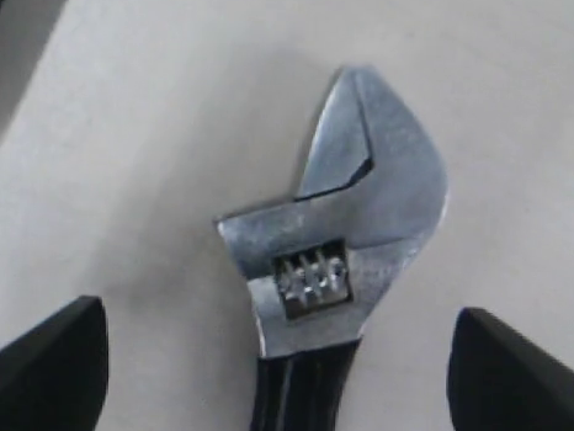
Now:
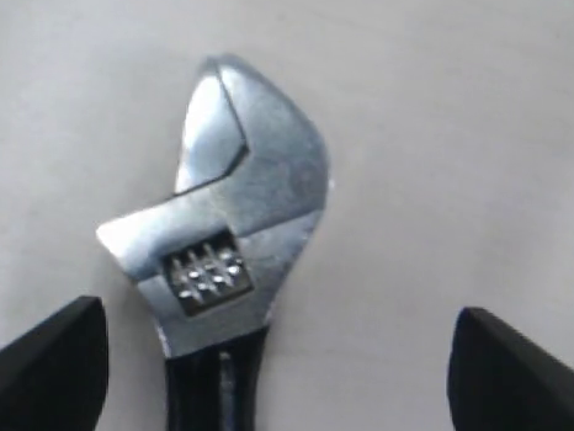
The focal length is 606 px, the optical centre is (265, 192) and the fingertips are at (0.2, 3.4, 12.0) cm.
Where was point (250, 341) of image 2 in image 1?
[341, 351]
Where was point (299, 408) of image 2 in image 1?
[377, 421]
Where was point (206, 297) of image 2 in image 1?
[308, 302]
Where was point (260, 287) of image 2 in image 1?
[359, 300]
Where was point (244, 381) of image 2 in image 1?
[329, 389]
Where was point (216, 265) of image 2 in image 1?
[323, 272]
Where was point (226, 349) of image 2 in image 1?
[318, 356]
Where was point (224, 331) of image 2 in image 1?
[320, 339]
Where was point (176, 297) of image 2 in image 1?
[281, 298]
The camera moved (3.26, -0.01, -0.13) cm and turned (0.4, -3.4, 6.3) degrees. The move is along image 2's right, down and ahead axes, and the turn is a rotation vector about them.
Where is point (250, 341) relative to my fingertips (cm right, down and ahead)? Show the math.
Same point in image 1: (341, 351)
Lens distortion: small
Corrected for the turn = (341, 351) rotated by (-0.4, 3.4, -6.3) degrees = (395, 346)
Parallax in x = 395 - 250 = 145 px
Pixels from centre = 395 - 265 = 130 px
Depth = (focal length × move right - pixels from centre × move ahead) / parallax = (606 × 3.26 - 130 × (-0.13)) / 145 = (1975.56 - (-16.9)) / 145 = 1992.46 / 145 = 13.7 cm
Right of the camera = (x - centre x) × depth / focal length = (250 - 265) × 13.7 / 606 = -0.3 cm
Down from the camera = (y - centre y) × depth / focal length = (341 - 192) × 13.7 / 606 = 3.4 cm
From the fingertips = (right, down, depth) - fingertips = (-0.3, 3.4, 13.7) - (0.2, 3.4, 12.0) = (-0.5, 0.0, 1.7) cm
Between the fingers? no
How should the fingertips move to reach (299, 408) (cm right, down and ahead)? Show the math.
Same point in image 1: (377, 421)
Lens distortion: small
Corrected for the turn = (377, 421) rotated by (-0.4, 3.4, -6.3) degrees = (440, 413)
Parallax in x = 440 - 299 = 141 px
Pixels from centre = 440 - 265 = 175 px
Depth = (focal length × move right - pixels from centre × move ahead) / parallax = (606 × 3.26 - 175 × (-0.13)) / 141 = (1975.56 - (-22.75)) / 141 = 1998.31 / 141 = 14.2 cm
Right of the camera = (x - centre x) × depth / focal length = (299 - 265) × 14.2 / 606 = 0.8 cm
Down from the camera = (y - centre y) × depth / focal length = (408 - 192) × 14.2 / 606 = 5.1 cm
From the fingertips = (right, down, depth) - fingertips = (0.8, 5.1, 14.2) - (0.2, 3.4, 12.0) = (0.6, 1.7, 2.2) cm
Between the fingers? no
